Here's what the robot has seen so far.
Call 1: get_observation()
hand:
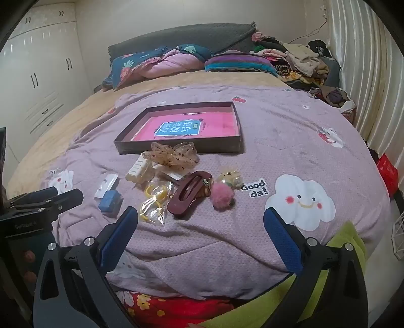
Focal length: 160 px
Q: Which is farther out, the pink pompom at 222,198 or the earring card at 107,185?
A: The earring card
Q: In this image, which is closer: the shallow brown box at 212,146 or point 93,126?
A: The shallow brown box at 212,146
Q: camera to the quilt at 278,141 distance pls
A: 33.6 cm
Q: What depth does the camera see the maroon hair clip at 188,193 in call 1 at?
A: 24.3 cm
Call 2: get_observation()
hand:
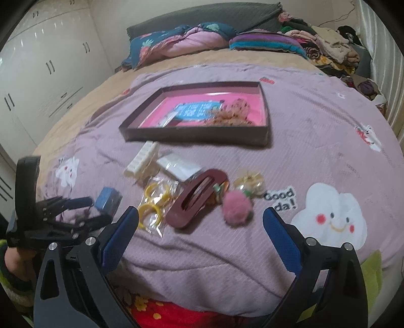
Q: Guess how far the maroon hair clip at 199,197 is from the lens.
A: 18.9 cm
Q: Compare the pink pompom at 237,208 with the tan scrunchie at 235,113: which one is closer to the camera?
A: The pink pompom
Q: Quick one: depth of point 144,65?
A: 115.7 cm
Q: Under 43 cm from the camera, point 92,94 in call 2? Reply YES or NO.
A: NO
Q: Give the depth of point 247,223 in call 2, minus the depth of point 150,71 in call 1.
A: -99.5 cm
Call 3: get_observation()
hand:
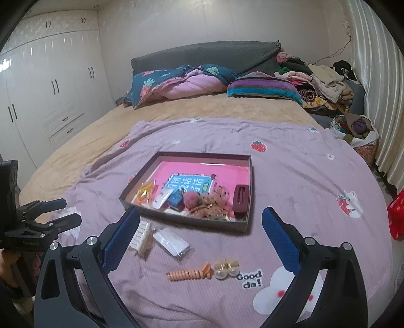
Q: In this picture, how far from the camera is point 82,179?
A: 47.2 cm
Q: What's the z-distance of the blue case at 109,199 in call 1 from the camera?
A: 23.5 cm
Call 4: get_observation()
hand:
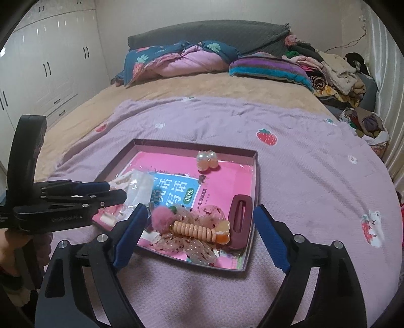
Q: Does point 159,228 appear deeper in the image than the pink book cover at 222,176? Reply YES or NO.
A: NO
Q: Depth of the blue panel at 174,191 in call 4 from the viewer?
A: 27.7 cm
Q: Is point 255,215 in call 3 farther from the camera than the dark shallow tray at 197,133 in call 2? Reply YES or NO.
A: YES
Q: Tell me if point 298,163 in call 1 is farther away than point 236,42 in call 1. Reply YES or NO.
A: NO
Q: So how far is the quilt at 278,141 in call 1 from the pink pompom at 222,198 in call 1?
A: 21.7 cm
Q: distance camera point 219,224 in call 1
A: 21.7 cm
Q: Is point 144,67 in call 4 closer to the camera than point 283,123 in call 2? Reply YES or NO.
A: NO
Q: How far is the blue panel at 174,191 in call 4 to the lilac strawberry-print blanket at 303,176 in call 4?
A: 25.8 cm
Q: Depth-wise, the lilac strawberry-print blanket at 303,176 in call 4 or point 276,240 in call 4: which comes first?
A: Point 276,240 in call 4
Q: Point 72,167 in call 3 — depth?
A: 60.7 cm
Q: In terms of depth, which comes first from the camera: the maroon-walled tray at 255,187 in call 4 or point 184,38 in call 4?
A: The maroon-walled tray at 255,187 in call 4
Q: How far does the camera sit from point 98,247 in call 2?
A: 6.0 cm
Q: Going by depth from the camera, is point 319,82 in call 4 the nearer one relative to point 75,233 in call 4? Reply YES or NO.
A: NO
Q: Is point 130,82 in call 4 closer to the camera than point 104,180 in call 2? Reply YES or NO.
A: NO
